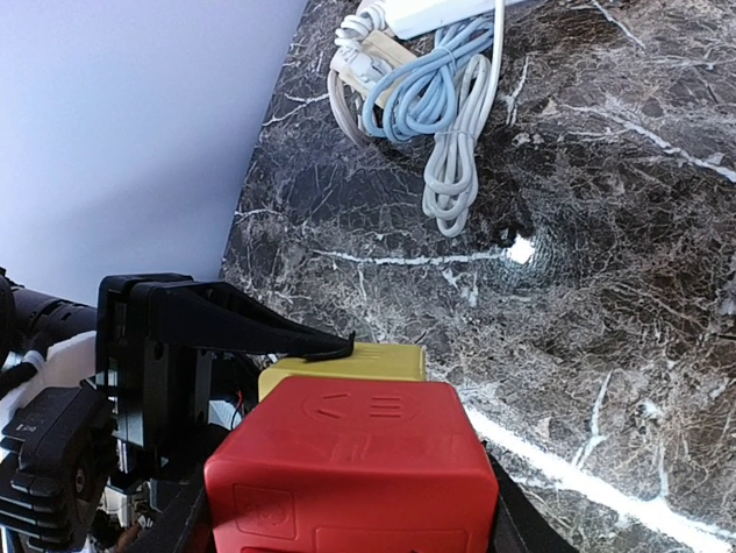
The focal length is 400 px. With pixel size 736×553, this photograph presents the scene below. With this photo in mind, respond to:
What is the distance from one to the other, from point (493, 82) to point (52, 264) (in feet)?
2.14

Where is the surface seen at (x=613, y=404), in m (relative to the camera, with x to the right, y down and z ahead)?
(0.162, 0.084, 0.220)

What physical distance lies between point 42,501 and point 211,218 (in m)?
0.65

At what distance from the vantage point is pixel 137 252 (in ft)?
1.93

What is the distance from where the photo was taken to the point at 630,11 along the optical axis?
227mm

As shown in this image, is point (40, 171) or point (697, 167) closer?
point (697, 167)

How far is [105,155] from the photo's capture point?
515 mm

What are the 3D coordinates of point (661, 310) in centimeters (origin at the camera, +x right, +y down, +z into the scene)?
(18.7, 2.1, 20.7)

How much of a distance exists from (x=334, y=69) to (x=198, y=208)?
0.41 m

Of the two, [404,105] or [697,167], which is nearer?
[697,167]

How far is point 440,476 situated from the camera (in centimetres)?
7.0

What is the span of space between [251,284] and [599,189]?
47.8 cm

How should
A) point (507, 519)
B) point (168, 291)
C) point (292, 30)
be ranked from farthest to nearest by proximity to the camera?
point (292, 30) > point (168, 291) > point (507, 519)

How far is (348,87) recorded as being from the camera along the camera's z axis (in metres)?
0.35

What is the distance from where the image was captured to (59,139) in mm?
460

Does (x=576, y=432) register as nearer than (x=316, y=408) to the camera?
No

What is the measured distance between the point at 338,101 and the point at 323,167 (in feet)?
0.47

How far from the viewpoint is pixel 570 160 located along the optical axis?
266 millimetres

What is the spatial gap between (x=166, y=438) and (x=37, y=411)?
87mm

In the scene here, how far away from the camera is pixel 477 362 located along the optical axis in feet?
0.98

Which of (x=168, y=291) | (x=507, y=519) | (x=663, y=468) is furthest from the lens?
(x=663, y=468)

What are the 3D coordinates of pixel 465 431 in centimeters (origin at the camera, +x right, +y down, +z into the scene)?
(2.3, 3.6, 8.8)

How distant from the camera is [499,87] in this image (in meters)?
0.32
